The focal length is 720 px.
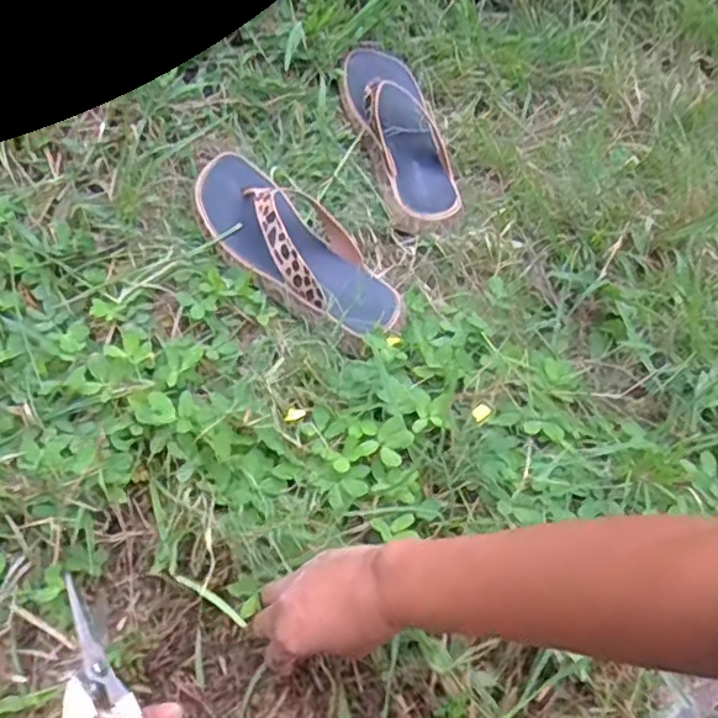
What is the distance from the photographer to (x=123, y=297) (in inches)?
26.46

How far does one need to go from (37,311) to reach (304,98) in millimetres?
374

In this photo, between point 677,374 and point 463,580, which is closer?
point 463,580

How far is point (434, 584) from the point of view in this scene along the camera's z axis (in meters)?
0.411

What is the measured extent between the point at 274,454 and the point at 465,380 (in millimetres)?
188

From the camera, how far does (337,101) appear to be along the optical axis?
843mm

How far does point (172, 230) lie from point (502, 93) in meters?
0.450

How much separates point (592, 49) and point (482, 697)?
0.806 meters

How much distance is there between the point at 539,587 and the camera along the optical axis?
1.146 feet

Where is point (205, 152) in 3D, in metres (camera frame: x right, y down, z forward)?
(-0.166, -0.224, 0.775)

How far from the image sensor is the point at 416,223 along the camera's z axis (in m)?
0.761

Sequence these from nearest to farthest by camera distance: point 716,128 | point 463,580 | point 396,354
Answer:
point 463,580, point 396,354, point 716,128

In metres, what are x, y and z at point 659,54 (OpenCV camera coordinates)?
(0.409, -0.414, 0.976)

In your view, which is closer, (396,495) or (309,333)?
(396,495)

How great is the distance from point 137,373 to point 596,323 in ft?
1.493

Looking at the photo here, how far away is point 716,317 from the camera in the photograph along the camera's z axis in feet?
2.271

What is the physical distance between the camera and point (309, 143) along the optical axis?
791 mm

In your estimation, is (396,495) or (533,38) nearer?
(396,495)

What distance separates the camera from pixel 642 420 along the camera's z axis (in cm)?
69.6

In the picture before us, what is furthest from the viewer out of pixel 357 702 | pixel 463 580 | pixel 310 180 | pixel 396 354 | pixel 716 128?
pixel 716 128

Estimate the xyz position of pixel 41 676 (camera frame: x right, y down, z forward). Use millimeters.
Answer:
(-243, 243, 548)

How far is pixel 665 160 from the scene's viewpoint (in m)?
0.829

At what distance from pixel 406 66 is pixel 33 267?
19.73 inches
